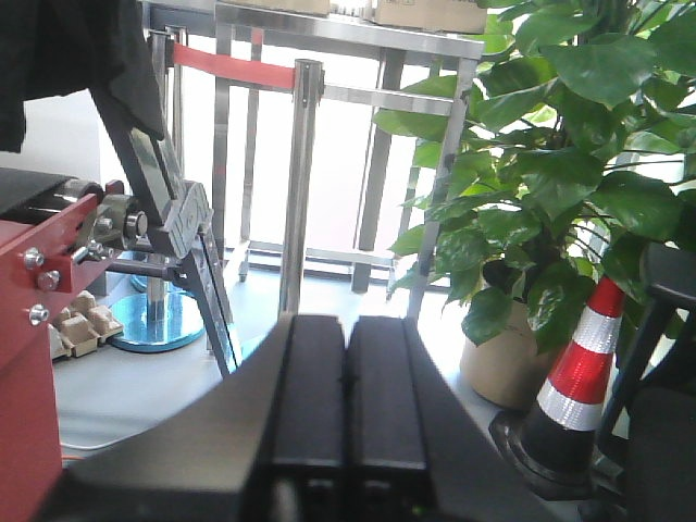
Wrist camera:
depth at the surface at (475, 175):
4.5ft
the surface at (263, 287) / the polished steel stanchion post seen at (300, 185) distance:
2.7ft
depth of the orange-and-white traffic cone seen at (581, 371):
4.0ft
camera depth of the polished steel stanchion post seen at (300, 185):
4.2ft
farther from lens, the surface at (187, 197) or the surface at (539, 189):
the surface at (539, 189)
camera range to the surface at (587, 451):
4.1ft
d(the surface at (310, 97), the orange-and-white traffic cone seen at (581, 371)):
2.8ft
